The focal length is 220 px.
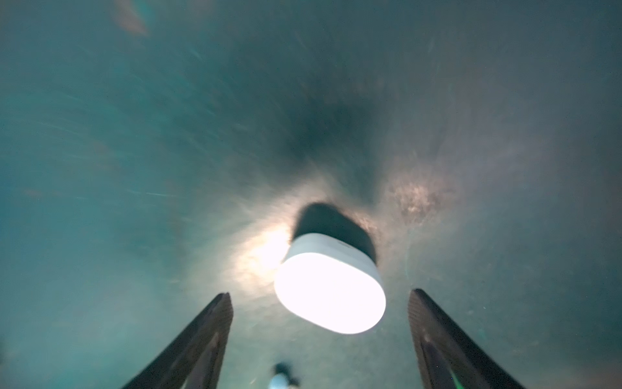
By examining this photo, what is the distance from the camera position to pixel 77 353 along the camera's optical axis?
7.59 inches

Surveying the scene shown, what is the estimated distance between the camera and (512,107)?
0.10 meters

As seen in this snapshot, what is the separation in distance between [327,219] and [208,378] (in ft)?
0.27

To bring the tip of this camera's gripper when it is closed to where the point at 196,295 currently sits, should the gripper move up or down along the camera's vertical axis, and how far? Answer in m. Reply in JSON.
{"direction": "down", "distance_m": 0.026}

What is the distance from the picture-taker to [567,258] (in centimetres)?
12.3

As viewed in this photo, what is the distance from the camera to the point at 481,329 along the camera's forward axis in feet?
0.47

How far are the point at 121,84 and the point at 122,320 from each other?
17.0cm

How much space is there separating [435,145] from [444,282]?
8.1 cm

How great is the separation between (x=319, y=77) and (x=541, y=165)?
4.73 inches

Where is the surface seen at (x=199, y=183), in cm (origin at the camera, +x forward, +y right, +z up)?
(13.3, -6.9, 0.0)

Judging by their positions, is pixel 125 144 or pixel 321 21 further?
pixel 125 144

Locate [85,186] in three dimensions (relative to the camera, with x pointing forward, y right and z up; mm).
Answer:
(142, -148, -3)

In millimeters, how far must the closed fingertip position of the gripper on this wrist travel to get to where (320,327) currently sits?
77

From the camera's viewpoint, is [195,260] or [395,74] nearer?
[395,74]

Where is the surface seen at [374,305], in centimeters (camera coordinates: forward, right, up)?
(11.5, 3.3, -6.0)

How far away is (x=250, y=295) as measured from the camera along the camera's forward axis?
0.506 ft

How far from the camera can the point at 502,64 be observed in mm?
100

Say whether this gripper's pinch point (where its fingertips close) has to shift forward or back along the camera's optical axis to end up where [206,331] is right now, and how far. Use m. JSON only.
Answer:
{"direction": "back", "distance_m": 0.018}

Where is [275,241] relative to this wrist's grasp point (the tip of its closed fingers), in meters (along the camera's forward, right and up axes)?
(0.044, -0.024, 0.016)

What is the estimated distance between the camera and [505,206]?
0.388 ft

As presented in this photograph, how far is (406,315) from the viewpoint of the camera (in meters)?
0.14

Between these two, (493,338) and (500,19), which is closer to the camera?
(500,19)

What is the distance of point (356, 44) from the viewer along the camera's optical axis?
0.10 m

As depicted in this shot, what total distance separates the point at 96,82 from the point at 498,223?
23.7 centimetres
